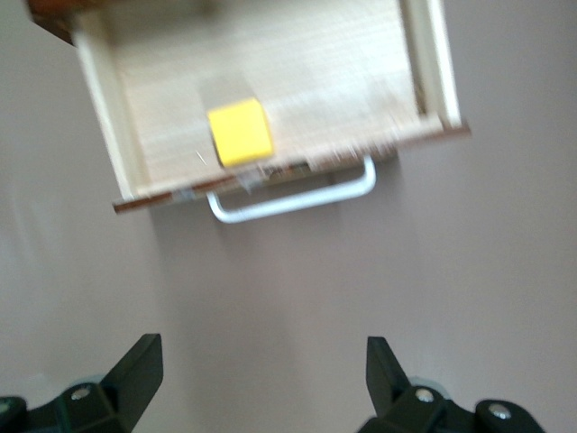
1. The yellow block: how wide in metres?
0.05 meters
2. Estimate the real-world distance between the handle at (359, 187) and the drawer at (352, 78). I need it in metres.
0.11 meters
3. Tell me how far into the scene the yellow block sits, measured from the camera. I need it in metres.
0.32 meters
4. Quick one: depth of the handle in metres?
0.34 meters
